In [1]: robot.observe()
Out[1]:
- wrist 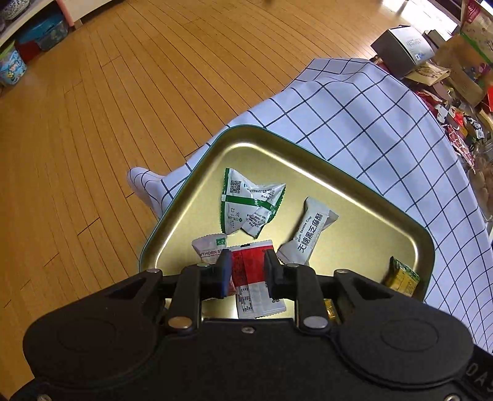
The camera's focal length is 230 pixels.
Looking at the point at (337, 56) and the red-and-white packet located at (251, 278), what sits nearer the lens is the red-and-white packet located at (251, 278).
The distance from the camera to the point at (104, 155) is 0.581 m.
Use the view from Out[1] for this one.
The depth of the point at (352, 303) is 0.066 m.
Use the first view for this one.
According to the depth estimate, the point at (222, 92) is 0.653 m from the camera.
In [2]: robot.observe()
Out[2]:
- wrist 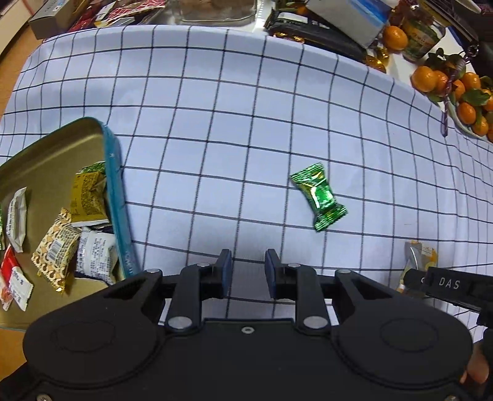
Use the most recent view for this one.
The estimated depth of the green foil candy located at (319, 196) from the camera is 0.198 m.
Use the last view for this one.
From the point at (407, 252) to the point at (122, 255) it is 0.282 m.
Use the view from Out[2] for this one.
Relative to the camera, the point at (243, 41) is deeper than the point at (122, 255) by 0.037 m.
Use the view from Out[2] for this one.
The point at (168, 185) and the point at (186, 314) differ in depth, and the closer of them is the point at (186, 314).
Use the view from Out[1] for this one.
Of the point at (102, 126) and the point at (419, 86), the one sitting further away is the point at (102, 126).
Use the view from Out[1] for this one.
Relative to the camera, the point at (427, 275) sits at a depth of 0.213 m.
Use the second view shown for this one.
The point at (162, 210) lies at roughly 0.203 m from the camera.
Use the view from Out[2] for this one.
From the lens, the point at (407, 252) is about 0.208 m away.
